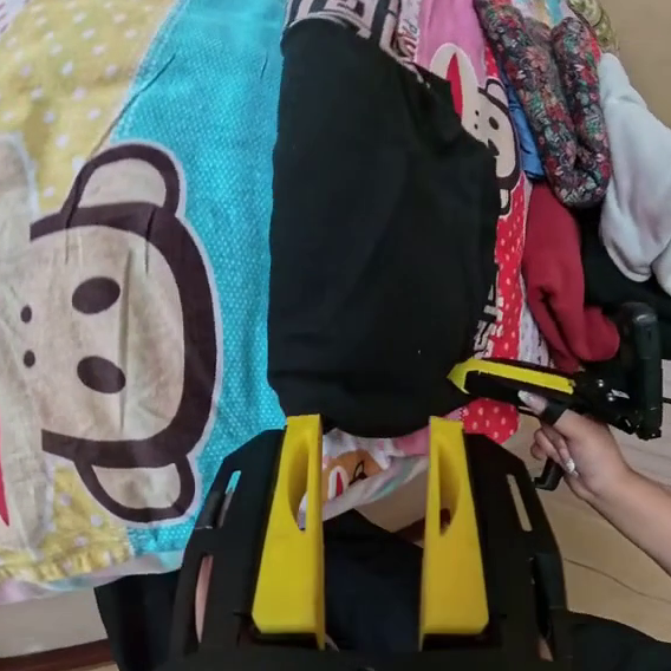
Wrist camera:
[request] What's the 3D distance the surface at 564,397 to the surface at 417,362?
(A) 12.0 cm (B) 6.9 cm
[reply] A
[request] Can you tell me which is farther away, the surface at 564,397 or the surface at 163,268?
(A) the surface at 163,268 (B) the surface at 564,397
[reply] B
[request] How far is it from the surface at 314,200 over to the surface at 139,513?
(A) 5.6 cm (B) 3.0 cm (C) 19.5 cm (D) 10.4 cm
[reply] C
